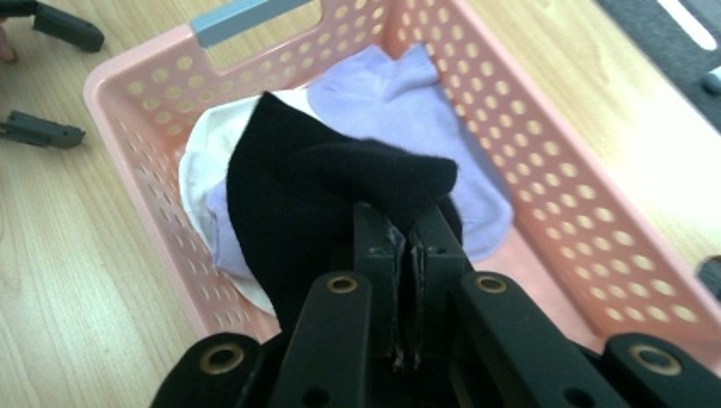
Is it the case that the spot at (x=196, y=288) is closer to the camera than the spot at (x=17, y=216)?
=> Yep.
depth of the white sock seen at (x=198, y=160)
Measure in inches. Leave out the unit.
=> 9.5
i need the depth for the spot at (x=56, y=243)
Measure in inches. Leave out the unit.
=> 9.9
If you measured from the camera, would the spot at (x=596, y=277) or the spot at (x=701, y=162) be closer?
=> spot at (x=596, y=277)
